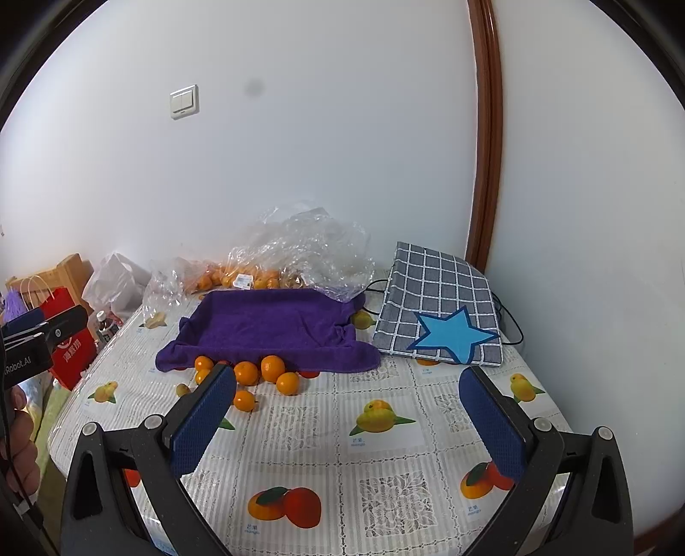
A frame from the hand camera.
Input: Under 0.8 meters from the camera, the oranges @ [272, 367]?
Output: Yep.
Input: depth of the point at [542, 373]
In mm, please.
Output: 430 millimeters.
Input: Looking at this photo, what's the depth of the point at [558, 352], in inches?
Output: 15.3 inches.
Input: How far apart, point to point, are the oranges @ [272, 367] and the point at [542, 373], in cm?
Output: 53.6 centimeters.
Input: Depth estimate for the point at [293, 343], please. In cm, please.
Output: 46.4 centimeters.
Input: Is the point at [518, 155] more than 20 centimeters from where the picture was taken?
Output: Yep.
